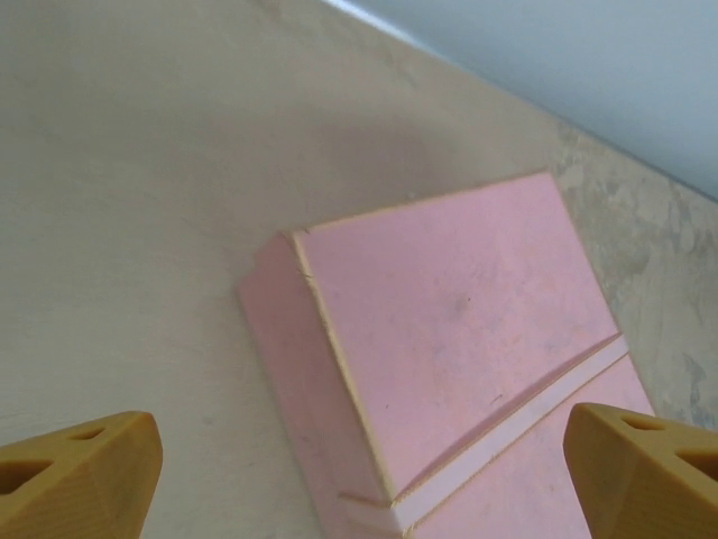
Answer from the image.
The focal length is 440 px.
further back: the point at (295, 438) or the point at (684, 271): the point at (684, 271)
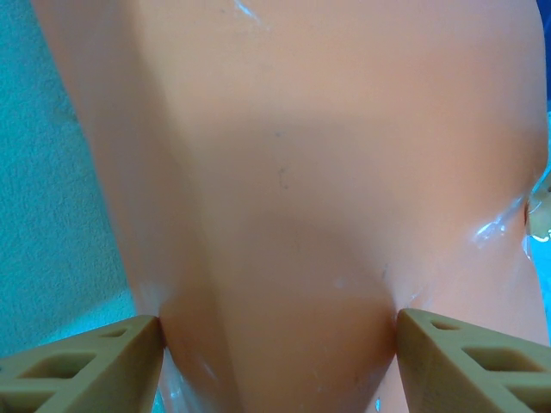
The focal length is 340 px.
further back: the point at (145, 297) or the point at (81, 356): the point at (145, 297)
